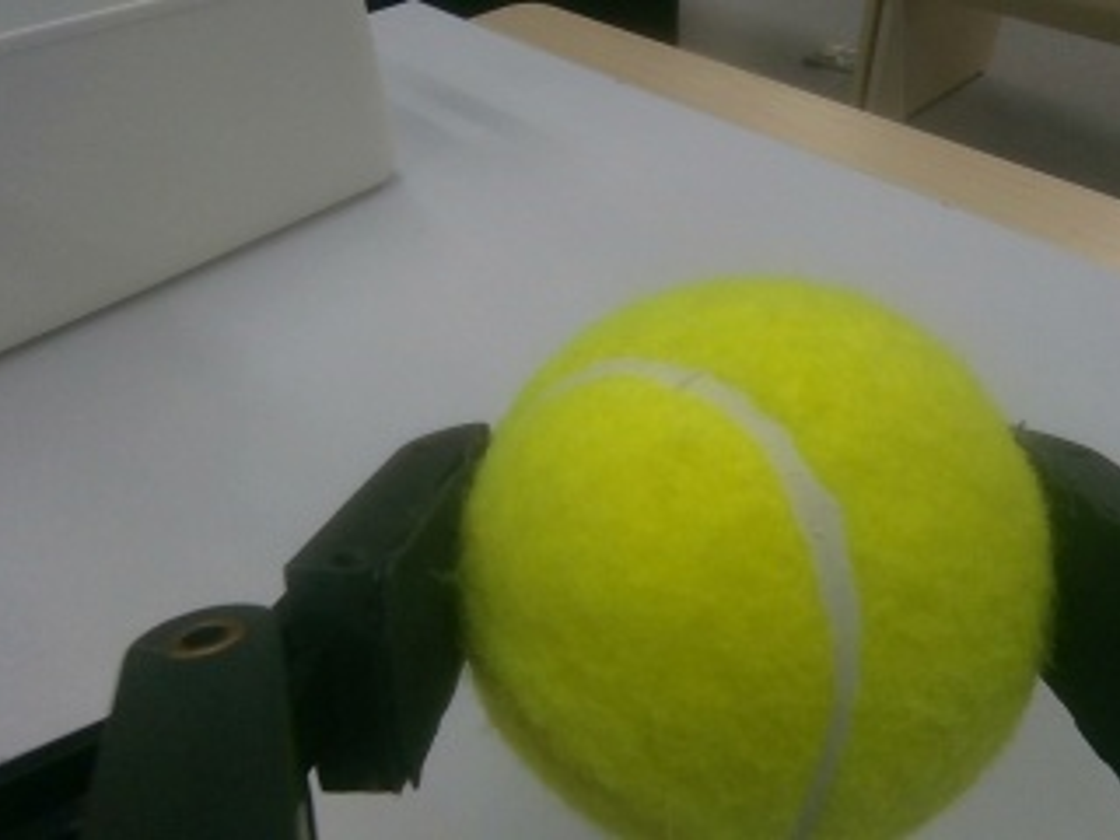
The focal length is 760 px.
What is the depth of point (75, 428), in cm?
24.5
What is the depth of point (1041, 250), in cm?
31.2
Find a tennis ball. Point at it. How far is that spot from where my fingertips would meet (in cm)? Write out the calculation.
Where the fingertips would meet: pixel (730, 464), depth: about 11.2 cm
Tennis ball: pixel (757, 575), depth: about 6.6 cm
Ahead = object depth - fingertip depth = 6.6 - 11.2 = -4.6 cm
Right of the fingertips: about -0.1 cm
Down from the fingertips: about 0.7 cm
Total distance = sqrt(ahead^2 + right^2 + down^2) = sqrt((-4.6)^2 + (-0.1)^2 + 0.7^2) = 4.7 cm
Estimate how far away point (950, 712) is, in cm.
7.1
